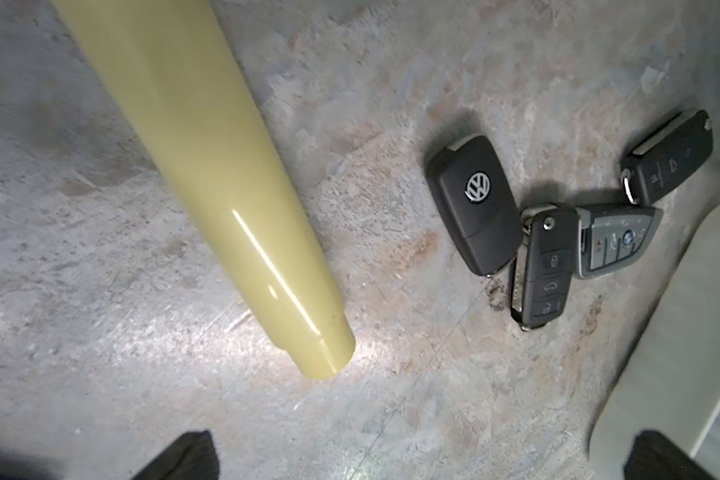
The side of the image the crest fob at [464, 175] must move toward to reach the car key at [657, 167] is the right.
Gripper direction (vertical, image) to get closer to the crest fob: up.
